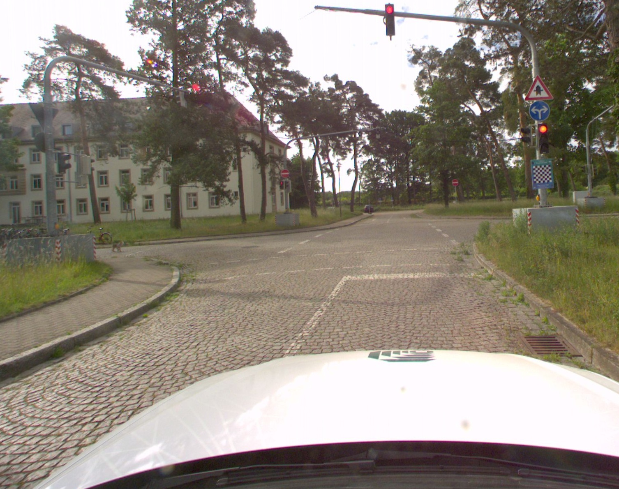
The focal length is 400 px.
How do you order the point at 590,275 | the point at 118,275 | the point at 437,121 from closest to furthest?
the point at 590,275 < the point at 118,275 < the point at 437,121

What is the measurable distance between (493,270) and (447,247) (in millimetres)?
4631

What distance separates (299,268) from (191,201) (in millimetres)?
48695

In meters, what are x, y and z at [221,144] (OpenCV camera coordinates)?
(-5.71, -6.80, 28.58)

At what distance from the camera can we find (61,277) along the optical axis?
1030 centimetres

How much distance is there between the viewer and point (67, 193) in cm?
6021

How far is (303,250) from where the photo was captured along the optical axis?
14.5 m

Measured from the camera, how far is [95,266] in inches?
507

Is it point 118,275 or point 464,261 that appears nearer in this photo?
point 464,261

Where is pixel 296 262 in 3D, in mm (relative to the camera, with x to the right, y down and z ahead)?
(-252, 483, 11547)

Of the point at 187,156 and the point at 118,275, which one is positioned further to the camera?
the point at 187,156

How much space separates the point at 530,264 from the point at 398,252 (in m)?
5.19

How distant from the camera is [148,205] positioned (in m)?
58.3

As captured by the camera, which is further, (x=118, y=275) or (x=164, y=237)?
(x=164, y=237)

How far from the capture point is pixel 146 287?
9601 millimetres

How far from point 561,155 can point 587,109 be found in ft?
16.8

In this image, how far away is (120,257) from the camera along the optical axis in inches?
687

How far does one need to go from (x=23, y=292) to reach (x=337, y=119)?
27042mm

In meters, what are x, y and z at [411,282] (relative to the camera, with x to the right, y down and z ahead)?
(1.96, 0.73, 7.44)

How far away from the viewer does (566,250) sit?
6.68m

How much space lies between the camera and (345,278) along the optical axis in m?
8.24

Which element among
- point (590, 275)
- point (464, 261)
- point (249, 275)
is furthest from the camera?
point (249, 275)

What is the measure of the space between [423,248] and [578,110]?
33151mm
